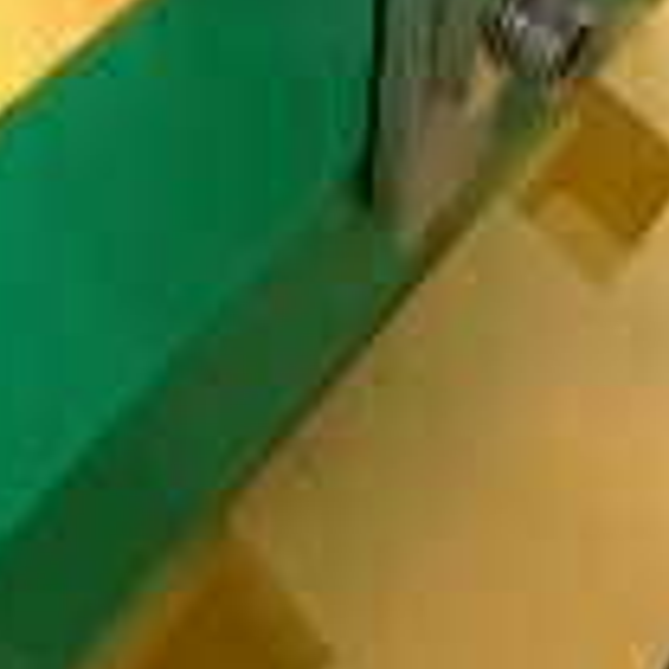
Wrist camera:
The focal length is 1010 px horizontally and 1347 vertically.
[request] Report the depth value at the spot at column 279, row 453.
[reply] 0.159 meters
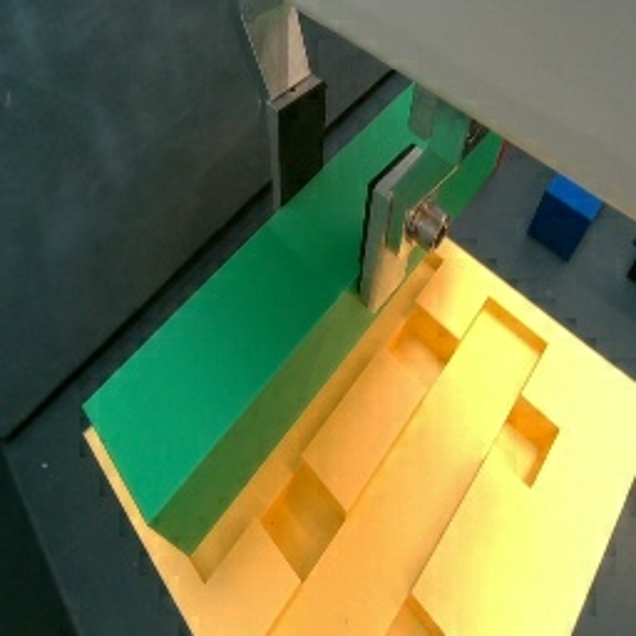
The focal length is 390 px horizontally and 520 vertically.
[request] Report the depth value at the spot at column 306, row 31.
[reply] 0.377 meters
